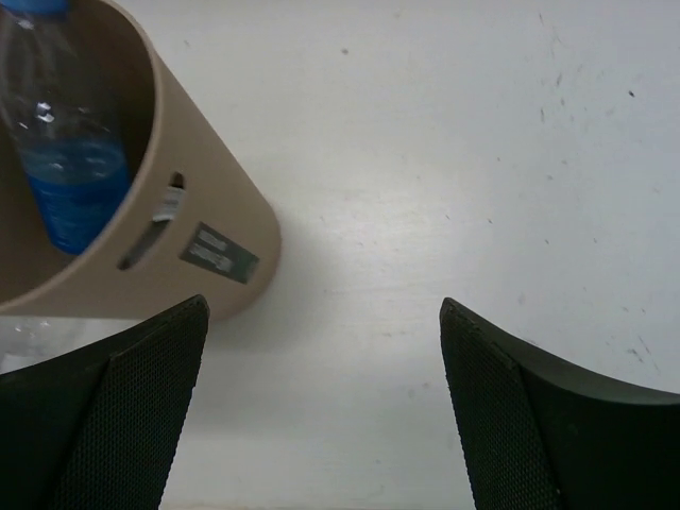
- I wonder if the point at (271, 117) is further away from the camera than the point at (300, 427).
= Yes
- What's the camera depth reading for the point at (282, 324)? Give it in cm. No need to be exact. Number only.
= 42
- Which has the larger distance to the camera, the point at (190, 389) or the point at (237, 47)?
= point at (237, 47)
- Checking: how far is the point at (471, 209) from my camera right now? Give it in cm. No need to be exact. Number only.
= 41
